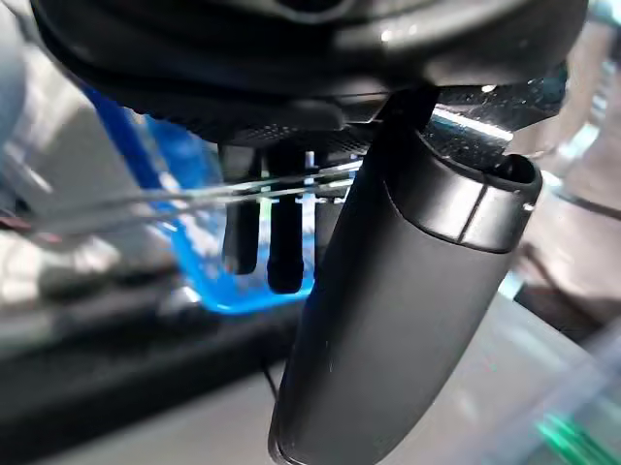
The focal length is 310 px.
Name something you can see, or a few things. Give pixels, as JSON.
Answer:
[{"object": "wire handles", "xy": [147, 200]}]

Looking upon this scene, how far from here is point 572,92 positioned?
836mm
